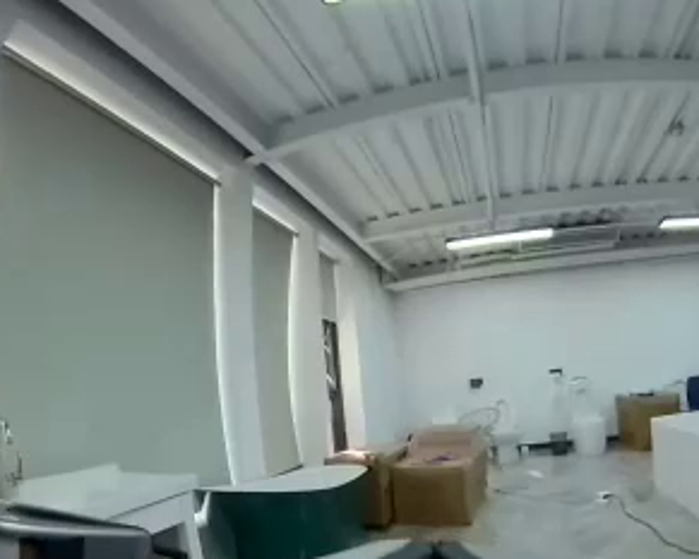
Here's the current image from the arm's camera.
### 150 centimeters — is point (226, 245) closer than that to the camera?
no

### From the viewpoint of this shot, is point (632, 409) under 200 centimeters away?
no

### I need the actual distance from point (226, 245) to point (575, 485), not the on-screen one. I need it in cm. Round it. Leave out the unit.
310

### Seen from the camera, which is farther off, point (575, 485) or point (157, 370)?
point (575, 485)

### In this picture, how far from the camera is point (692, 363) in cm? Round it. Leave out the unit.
302

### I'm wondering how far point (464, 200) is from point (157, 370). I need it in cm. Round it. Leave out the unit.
285

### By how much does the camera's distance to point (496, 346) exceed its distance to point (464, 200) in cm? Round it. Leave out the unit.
81

